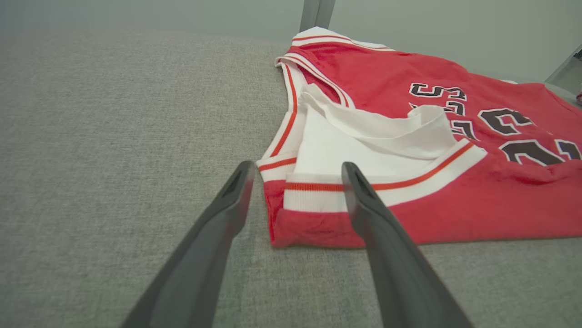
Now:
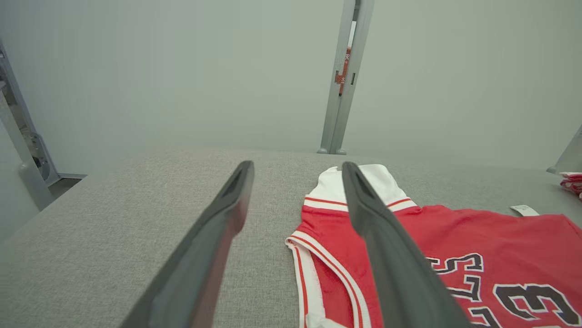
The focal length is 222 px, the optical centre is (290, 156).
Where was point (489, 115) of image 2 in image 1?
[501, 15]
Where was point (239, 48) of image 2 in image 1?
out of view
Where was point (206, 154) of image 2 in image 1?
[116, 33]
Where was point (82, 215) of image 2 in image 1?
out of view
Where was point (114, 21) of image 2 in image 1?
out of view
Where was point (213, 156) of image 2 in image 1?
[127, 36]
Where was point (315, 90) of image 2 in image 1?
out of view
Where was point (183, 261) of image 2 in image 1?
on the gripper
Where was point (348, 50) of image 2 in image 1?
out of view
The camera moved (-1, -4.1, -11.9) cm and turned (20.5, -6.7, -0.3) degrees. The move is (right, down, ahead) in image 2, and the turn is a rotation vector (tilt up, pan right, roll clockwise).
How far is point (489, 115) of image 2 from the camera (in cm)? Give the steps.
In image 1: (501, 15)
Lens distortion: too large to triangulate
Estimated depth ≈ 76.3 cm
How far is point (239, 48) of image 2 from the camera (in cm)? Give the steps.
In image 1: out of view, so can't triangulate
Estimated depth ≈ 63.7 cm
